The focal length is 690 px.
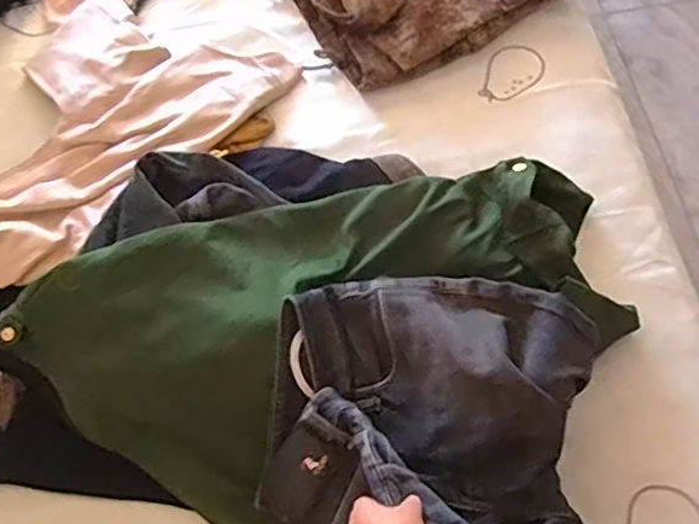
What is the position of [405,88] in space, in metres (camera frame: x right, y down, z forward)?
(0.082, -0.251, 0.979)

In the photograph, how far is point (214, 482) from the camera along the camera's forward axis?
766 millimetres

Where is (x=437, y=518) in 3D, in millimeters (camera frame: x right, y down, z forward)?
(82, 234, 638)

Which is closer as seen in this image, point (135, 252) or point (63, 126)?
point (135, 252)

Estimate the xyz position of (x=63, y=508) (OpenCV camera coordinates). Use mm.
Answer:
(-325, 281, 819)

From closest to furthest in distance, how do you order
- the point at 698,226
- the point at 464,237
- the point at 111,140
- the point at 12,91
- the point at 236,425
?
the point at 236,425 < the point at 464,237 < the point at 111,140 < the point at 12,91 < the point at 698,226

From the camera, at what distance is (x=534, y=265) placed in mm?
800

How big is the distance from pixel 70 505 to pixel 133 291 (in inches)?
10.25

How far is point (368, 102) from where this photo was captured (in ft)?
3.201

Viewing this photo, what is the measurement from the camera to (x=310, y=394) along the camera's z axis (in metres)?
0.742

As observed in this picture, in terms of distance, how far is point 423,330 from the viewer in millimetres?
704

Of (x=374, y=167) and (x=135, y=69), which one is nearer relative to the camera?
(x=374, y=167)

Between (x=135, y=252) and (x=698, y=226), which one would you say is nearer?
(x=135, y=252)

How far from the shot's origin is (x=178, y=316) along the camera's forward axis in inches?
30.50

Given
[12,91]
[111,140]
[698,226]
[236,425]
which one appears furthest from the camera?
[698,226]

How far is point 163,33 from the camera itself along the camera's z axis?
3.493ft

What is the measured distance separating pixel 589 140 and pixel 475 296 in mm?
353

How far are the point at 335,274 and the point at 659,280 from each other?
1.333 ft

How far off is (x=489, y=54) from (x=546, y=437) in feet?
1.913

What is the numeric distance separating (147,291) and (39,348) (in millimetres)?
152

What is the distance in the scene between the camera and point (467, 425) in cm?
66.6

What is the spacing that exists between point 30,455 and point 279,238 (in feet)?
1.271

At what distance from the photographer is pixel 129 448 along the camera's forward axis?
2.609ft
